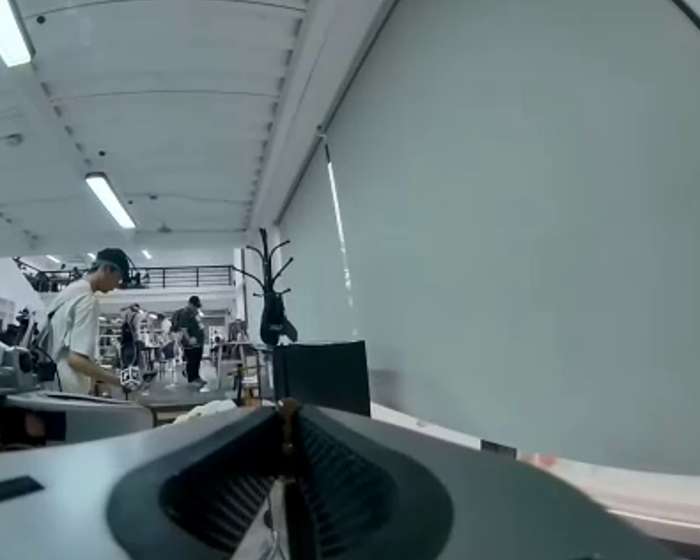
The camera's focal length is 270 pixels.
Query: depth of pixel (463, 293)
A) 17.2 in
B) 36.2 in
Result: B
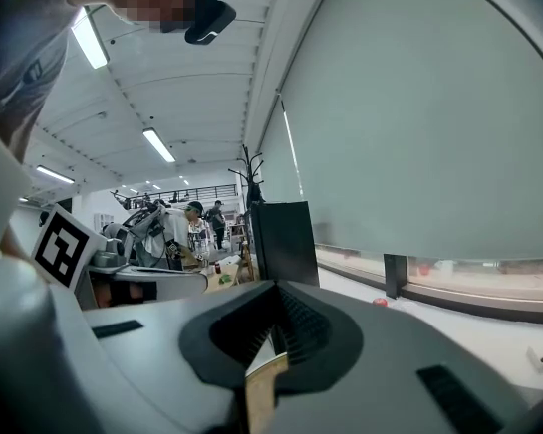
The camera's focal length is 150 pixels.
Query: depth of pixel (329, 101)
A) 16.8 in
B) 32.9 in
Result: B
